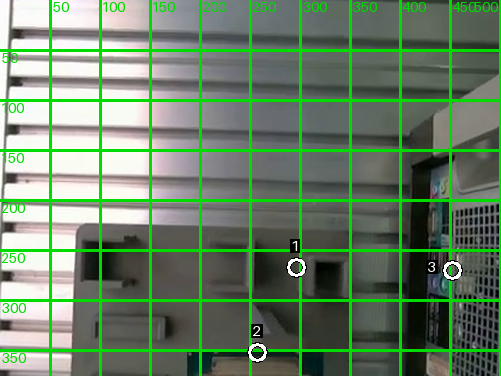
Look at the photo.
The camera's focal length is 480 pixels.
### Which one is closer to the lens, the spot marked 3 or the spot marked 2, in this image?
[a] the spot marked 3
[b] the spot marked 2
[b] the spot marked 2

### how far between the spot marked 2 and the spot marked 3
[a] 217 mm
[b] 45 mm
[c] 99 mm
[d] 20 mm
[a] 217 mm

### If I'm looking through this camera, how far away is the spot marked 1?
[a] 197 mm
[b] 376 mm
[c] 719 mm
[b] 376 mm

